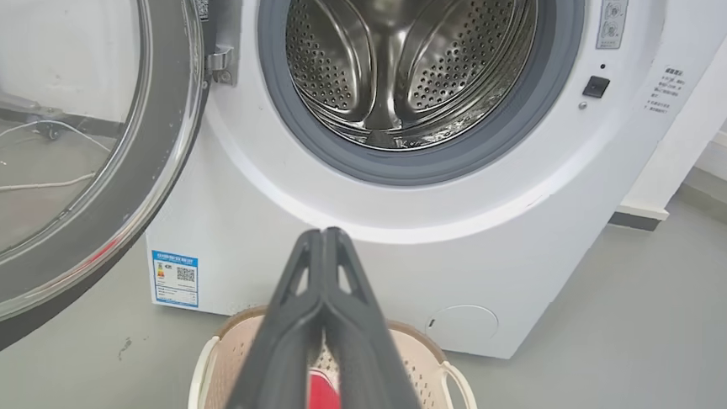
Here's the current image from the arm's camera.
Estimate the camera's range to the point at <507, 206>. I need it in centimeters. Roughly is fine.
Roughly 55 centimeters
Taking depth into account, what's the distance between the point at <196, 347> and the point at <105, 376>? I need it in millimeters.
Roughly 130 millimeters
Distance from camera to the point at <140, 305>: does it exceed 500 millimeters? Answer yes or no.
Yes
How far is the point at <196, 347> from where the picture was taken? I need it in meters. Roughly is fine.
Roughly 0.62 meters
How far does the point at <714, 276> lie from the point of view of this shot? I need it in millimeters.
Roughly 1153 millimeters
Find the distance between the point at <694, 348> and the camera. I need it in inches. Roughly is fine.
Roughly 35 inches
